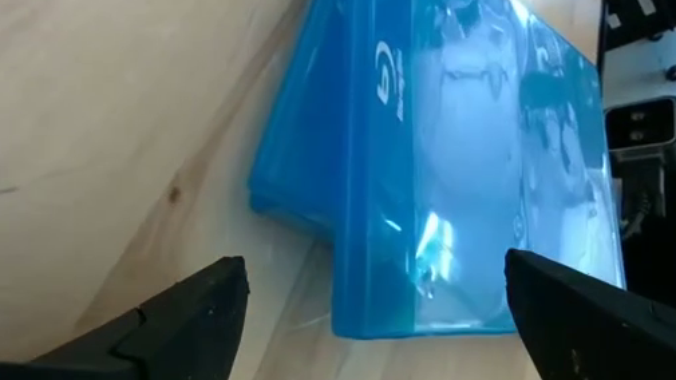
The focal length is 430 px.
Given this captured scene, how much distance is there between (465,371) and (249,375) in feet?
0.34

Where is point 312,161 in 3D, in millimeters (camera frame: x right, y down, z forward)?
(-7, -8, 117)

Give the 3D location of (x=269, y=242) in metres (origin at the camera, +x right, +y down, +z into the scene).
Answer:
(-0.020, 0.016, 0.129)

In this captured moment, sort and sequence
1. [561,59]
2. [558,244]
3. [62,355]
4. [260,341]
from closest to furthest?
1. [62,355]
2. [260,341]
3. [558,244]
4. [561,59]

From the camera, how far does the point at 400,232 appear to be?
0.365ft

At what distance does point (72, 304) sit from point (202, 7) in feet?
0.29

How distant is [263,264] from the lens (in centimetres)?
12.6

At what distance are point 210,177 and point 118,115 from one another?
0.03 meters

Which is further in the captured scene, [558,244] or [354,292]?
[558,244]

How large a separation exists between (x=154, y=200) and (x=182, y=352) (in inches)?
1.91

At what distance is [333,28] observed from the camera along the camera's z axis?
128 millimetres

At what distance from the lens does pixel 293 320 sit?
13.0cm

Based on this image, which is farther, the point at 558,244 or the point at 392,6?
the point at 558,244

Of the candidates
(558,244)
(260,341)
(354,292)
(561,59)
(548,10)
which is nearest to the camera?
(354,292)

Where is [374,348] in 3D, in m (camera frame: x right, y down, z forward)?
(0.012, 0.055, 0.150)

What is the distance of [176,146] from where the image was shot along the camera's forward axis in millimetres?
114

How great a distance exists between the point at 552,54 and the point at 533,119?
4.6 cm

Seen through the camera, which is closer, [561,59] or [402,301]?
[402,301]

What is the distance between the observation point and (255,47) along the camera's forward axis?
5.42 inches

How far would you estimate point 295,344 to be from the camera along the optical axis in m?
0.13

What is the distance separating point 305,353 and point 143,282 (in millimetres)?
53

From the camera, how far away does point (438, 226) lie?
0.12 m

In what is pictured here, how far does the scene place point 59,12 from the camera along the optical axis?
10.0 cm
